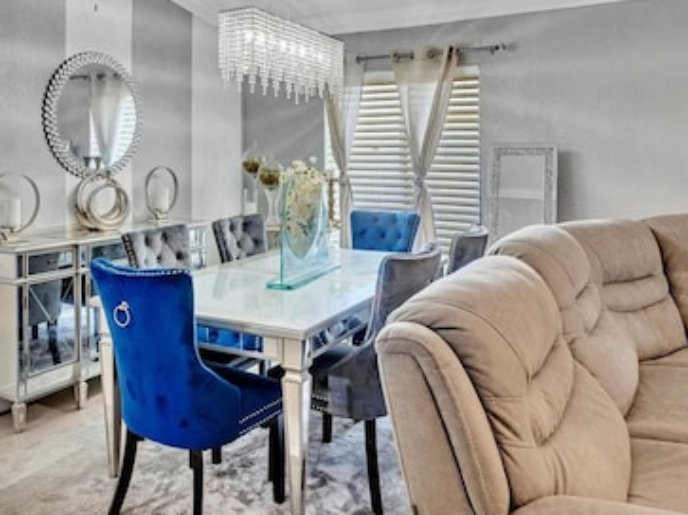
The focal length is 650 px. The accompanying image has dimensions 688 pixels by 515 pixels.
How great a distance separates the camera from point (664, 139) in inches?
173

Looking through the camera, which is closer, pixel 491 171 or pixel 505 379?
pixel 505 379

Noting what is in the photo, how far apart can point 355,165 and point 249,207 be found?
1.11m

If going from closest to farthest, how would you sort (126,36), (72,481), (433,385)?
1. (433,385)
2. (72,481)
3. (126,36)

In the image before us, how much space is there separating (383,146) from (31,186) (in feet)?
8.84

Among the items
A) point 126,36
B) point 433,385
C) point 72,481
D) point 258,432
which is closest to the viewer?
point 433,385

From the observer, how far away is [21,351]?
3.28 meters

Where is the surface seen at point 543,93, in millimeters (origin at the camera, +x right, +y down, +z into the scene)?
(1369, -1152, 4654)

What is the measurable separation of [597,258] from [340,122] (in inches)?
106

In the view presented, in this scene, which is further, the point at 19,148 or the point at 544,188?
the point at 544,188

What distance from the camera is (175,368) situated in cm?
221

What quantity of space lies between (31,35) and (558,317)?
3.23m

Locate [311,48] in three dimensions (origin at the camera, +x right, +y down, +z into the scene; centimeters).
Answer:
(-18, -119, 361)

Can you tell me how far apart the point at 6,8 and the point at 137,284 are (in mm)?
2306

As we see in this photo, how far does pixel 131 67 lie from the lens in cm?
438

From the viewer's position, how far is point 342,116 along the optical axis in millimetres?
5247

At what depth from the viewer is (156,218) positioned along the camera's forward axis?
4641 millimetres

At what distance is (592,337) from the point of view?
2.54 meters

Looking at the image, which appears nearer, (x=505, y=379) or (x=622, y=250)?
(x=505, y=379)

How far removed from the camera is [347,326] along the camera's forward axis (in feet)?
10.8

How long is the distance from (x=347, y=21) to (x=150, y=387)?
373cm

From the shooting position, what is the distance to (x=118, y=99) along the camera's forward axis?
4.24m

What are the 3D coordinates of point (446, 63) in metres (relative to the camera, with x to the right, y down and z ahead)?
(0.74, -1.43, 4.80)
